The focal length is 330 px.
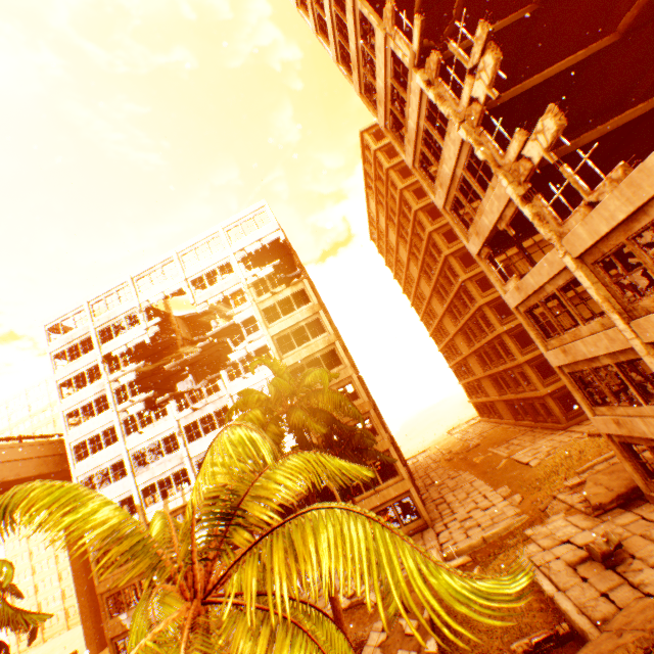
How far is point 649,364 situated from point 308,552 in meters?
11.0

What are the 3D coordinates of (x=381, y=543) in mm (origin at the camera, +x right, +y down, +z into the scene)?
(595, 2351, 3557)

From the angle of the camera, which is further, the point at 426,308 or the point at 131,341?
the point at 426,308

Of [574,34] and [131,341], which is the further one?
[131,341]

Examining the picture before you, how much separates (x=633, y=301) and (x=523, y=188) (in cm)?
467

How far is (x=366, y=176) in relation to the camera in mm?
44969

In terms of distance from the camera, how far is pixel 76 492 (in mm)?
4039

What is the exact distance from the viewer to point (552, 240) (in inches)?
413

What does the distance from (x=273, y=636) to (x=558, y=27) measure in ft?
71.9

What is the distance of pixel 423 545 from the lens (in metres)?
20.2

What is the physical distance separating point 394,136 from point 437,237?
1726 cm

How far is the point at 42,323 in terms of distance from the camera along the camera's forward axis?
105 ft

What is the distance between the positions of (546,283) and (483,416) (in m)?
43.3

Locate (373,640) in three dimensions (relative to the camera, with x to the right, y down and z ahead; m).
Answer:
(1.82, 12.28, 12.82)

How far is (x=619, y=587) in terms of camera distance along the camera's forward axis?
9516 mm

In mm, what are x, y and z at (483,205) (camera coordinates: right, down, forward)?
(6378, -4924, 13297)

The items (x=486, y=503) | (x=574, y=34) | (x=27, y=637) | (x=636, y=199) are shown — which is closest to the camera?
(x=636, y=199)

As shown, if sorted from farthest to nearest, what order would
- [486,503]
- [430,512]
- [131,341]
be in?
1. [131,341]
2. [430,512]
3. [486,503]

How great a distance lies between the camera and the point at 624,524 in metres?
11.9

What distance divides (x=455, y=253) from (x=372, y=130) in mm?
18036

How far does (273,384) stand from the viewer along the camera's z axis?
11.7m

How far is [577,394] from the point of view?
1352 cm
